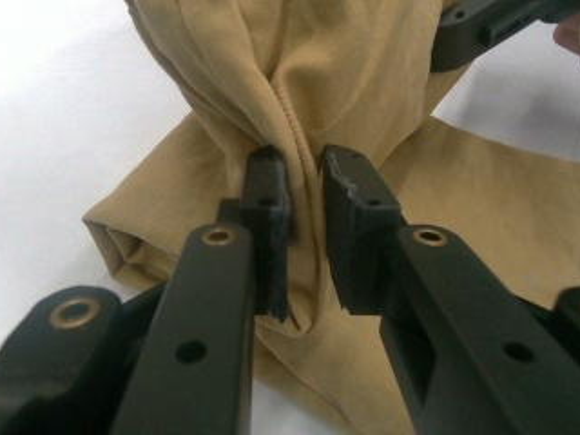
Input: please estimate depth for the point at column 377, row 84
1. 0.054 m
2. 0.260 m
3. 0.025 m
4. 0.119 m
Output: 4.
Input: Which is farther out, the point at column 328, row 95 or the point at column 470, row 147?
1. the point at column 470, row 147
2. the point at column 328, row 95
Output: 1.
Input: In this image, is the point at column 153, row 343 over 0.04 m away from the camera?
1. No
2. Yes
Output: 2.
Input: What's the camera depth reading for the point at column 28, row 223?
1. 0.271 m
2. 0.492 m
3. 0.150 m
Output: 3.
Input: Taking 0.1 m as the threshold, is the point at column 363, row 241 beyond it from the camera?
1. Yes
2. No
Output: 2.
